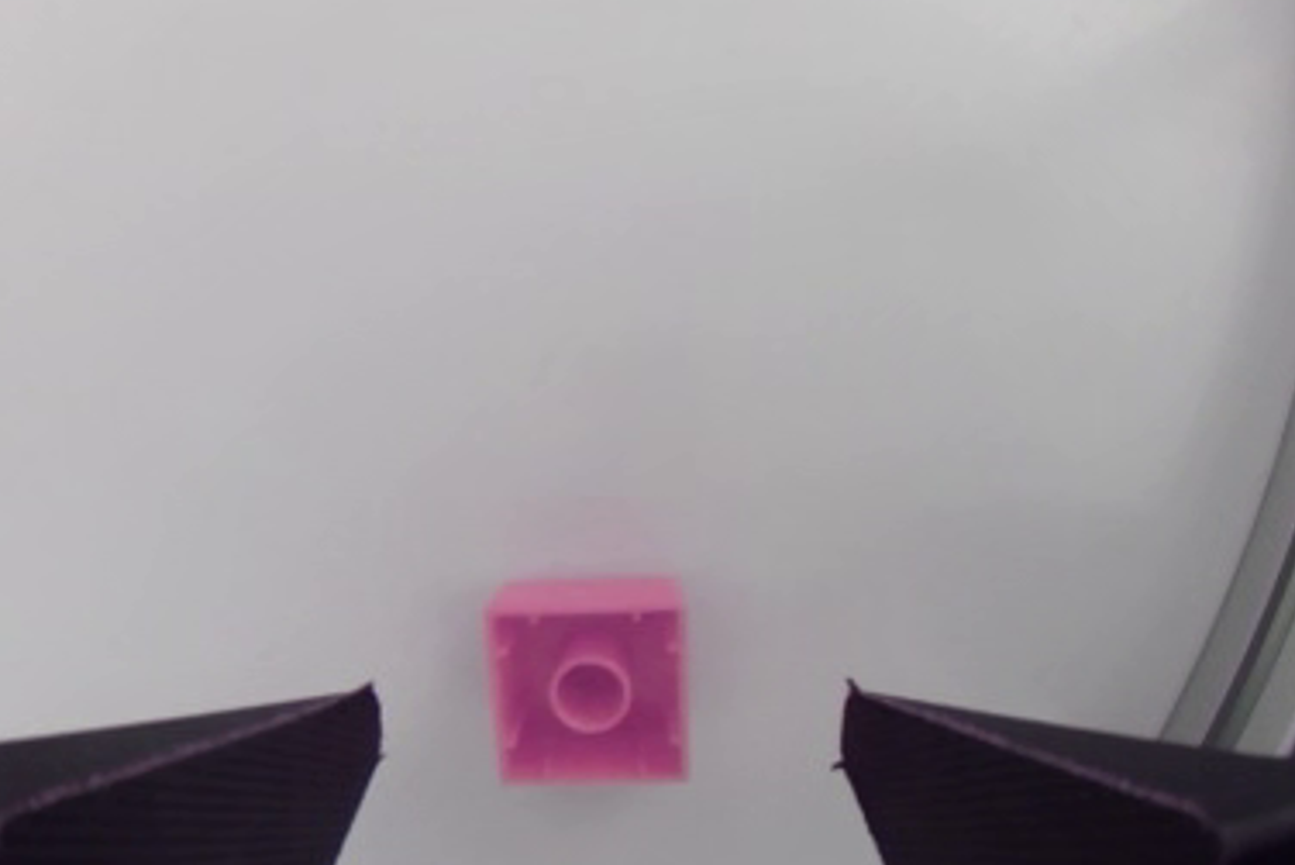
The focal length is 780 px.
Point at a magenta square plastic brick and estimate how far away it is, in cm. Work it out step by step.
Pixel: (583, 632)
Edge pixels: (490, 680), (680, 680)
Span in pixels = 680 - 490 = 190 px
Real span ≈ 3.1 cm
Distance = focal length * real span / span in pixels = 780 * 3.1 / 190 = 12.7 cm
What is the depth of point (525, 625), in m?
0.13
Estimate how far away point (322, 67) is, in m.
0.13
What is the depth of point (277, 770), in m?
0.08
